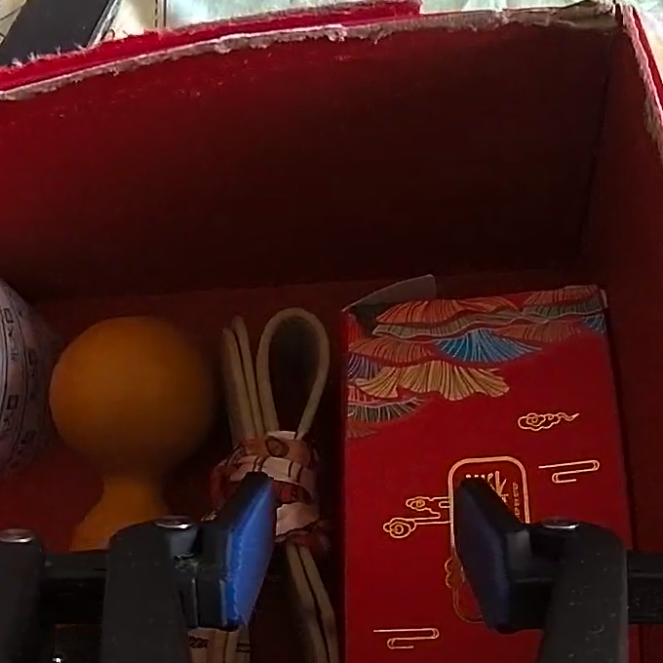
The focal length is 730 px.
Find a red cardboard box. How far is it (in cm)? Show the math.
Position in the image: (500, 388)
Opposite edges: (342, 498), (626, 494)
Apparent size = sqrt((626 - 342)^2 + (498 - 494)^2) = 284 px
Real size ≈ 7.9 cm
Depth = focal length * real size / apparent size = 730 * 7.9 / 284 = 20.3 cm
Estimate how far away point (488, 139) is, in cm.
20.2
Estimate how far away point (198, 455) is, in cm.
23.9
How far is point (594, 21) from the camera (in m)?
0.16
